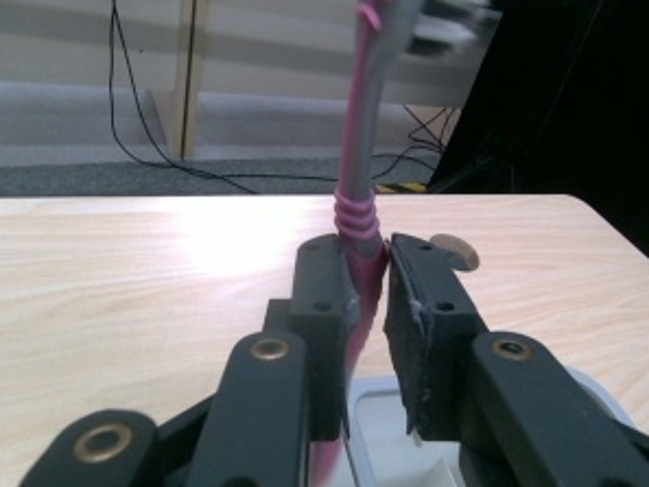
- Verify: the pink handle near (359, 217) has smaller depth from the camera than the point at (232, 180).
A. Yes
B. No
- A
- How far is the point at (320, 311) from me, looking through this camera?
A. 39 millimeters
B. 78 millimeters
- B
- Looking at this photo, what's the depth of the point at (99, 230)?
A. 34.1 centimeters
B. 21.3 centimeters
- A
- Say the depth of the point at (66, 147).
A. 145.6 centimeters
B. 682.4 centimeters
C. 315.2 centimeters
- A
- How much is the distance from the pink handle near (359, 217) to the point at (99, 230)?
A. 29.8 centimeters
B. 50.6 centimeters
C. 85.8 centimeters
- A
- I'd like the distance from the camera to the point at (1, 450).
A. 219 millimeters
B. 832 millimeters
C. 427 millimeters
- A
